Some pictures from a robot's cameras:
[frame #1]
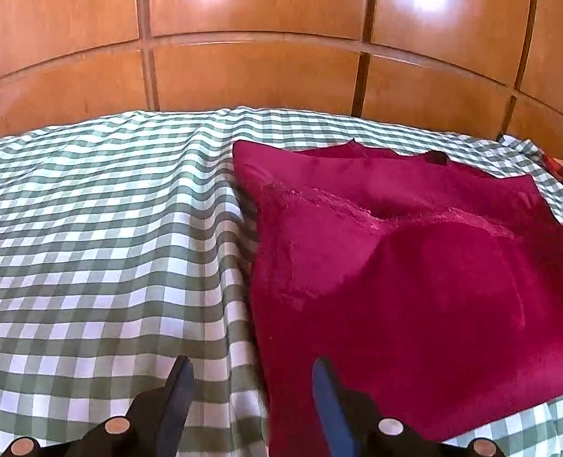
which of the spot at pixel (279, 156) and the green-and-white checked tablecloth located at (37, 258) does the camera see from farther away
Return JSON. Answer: {"estimate": "spot at pixel (279, 156)"}
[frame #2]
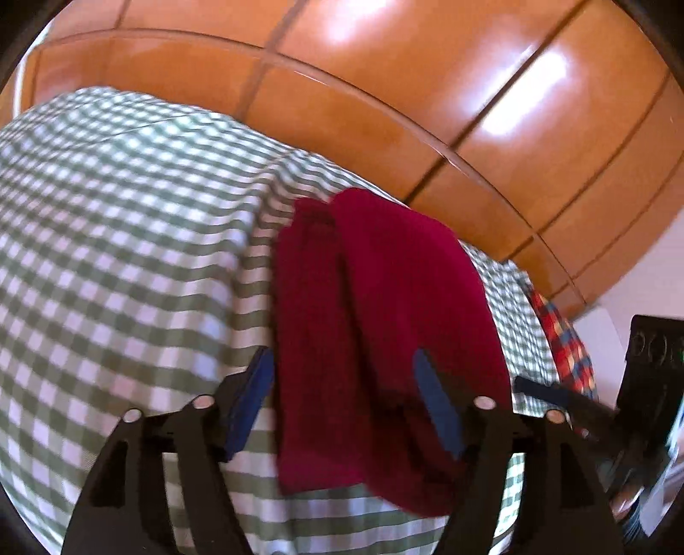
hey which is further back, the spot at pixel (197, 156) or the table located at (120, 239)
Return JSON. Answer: {"estimate": "spot at pixel (197, 156)"}
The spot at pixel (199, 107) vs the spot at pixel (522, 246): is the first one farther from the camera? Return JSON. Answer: {"estimate": false}
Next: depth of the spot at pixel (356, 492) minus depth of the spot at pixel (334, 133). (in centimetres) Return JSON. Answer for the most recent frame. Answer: {"estimate_cm": -30.2}
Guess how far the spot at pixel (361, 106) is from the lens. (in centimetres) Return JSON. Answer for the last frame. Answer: {"estimate_cm": 41.1}
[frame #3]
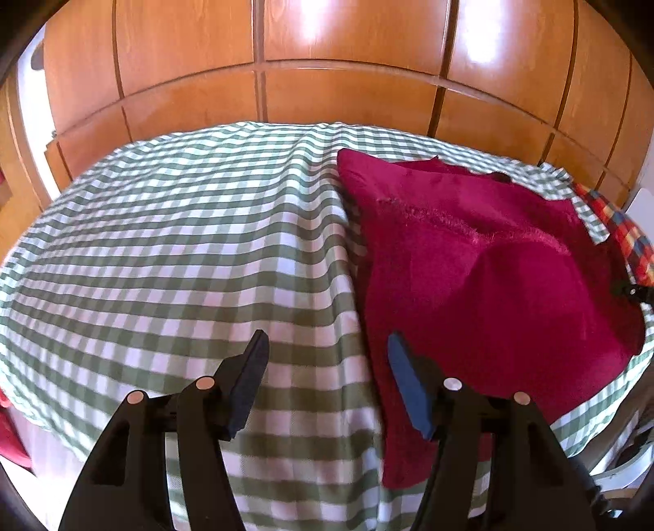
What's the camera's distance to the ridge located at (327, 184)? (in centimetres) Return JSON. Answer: {"estimate_cm": 26.3}
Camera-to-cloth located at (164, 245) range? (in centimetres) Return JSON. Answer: {"estimate_cm": 22.2}
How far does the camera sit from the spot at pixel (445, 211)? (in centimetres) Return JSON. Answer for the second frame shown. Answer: {"estimate_cm": 58.5}
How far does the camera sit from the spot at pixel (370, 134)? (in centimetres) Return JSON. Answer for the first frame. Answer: {"estimate_cm": 50.5}
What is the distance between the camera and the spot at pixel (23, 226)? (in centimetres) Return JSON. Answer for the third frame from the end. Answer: {"estimate_cm": 28.9}
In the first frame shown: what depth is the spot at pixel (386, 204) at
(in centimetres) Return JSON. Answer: {"estimate_cm": 30.1}
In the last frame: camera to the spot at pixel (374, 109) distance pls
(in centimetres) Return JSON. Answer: {"estimate_cm": 47.9}
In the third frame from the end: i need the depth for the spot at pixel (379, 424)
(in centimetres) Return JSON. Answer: {"estimate_cm": 7.3}
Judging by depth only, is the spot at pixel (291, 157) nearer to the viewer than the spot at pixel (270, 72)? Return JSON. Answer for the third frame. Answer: {"estimate": true}
